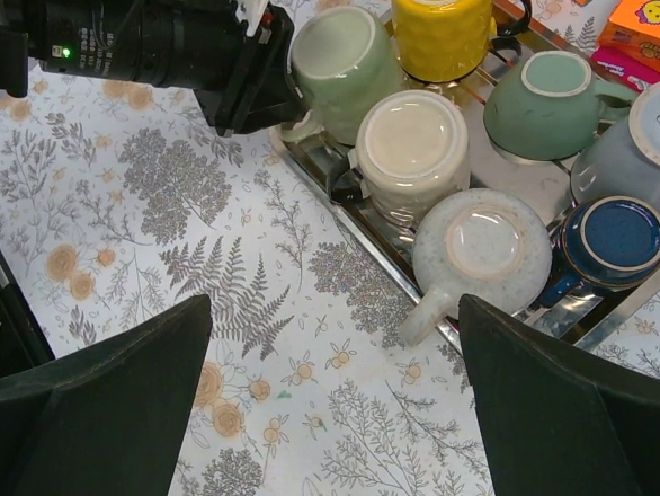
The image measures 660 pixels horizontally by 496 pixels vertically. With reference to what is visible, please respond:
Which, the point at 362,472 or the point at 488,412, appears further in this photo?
the point at 362,472

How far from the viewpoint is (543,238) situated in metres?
0.29

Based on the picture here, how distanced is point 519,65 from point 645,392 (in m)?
0.34

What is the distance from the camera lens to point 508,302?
0.28m

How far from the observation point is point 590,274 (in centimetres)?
28.7

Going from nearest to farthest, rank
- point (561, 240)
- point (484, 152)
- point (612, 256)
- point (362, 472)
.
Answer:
point (612, 256), point (561, 240), point (362, 472), point (484, 152)

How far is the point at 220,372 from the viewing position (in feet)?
1.33

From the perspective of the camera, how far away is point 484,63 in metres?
0.41

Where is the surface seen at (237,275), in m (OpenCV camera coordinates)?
(-0.089, 0.026, 0.425)

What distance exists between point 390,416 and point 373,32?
0.31 meters

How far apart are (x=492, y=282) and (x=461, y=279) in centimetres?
2.0

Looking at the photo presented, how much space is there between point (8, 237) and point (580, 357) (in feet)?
1.94

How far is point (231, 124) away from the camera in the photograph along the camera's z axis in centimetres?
33.7

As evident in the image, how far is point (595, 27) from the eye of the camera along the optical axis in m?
0.40

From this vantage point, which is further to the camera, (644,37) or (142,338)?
(644,37)

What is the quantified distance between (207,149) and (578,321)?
38.3cm

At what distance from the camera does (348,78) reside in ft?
1.13

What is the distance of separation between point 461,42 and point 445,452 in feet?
1.11

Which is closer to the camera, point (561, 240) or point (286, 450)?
point (561, 240)

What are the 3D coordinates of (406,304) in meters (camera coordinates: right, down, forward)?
(0.065, 0.049, 0.379)

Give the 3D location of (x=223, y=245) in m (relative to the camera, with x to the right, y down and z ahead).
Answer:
(-0.104, -0.003, 0.436)

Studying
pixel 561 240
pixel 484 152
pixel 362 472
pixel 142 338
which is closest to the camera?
pixel 142 338

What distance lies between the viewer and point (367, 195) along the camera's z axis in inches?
15.62
